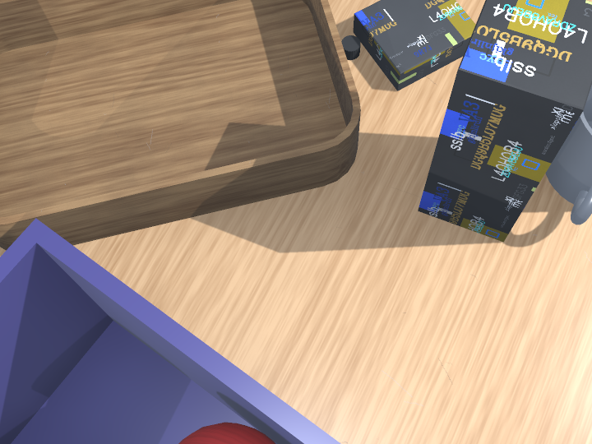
Question: How much distance separates the camera from the box at pixel (414, 31)?
Answer: Maybe 25.2in.

Question: How much is the distance from the cap at pixel (351, 47) to the bin at pixel (154, 99)?
Answer: Straight line: 6.9in.

Question: From the camera, how far is the cap at pixel (351, 47)?
Answer: Looks like 25.8in.

Question: What's the z-distance of the point at (97, 104) from the camera?
Answer: Around 25.7in.

Question: Nearer to camera: the point at (297, 390), or the point at (384, 97)?
Answer: That would be the point at (297, 390).

Question: What's the depth to the bin at pixel (154, 99)?
Answer: I'd estimate 25.7in.

Question: Estimate how far from the lens the point at (410, 170) is.
Answer: About 24.5in from the camera.

Question: How much distance separates the camera from the point at (102, 6)?
Answer: Looks like 25.9in.

